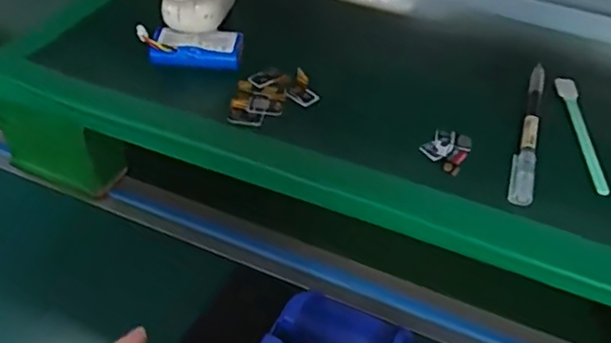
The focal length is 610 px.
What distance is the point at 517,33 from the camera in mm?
552

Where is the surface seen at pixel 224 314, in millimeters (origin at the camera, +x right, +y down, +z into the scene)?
(-58, 103, 434)

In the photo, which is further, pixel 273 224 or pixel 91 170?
pixel 273 224

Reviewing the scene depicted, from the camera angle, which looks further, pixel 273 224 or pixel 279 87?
pixel 273 224

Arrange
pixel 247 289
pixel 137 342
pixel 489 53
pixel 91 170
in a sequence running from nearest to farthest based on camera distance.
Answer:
pixel 137 342 → pixel 247 289 → pixel 91 170 → pixel 489 53

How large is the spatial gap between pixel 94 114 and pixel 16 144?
87 millimetres

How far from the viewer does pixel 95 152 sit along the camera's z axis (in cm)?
48.6

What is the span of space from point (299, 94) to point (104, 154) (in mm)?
172

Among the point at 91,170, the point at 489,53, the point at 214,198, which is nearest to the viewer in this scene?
the point at 91,170

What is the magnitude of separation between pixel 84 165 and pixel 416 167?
1.224ft

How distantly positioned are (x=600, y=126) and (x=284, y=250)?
30.3 centimetres

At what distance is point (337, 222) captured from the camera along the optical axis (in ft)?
1.825

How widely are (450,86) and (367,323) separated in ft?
1.218

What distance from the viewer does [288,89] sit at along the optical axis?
44.3cm

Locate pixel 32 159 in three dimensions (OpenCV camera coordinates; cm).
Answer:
(-22.5, -0.9, 50.0)

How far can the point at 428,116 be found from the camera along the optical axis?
701 mm

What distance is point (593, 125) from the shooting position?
53.7 cm

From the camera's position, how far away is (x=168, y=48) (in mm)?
449

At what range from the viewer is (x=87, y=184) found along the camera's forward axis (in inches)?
19.60

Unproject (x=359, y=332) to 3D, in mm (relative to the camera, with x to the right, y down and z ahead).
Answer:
(36, 108, 404)

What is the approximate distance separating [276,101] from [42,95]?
0.578 feet

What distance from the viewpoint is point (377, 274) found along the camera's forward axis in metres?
0.542

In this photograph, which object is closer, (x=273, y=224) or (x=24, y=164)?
(x=24, y=164)
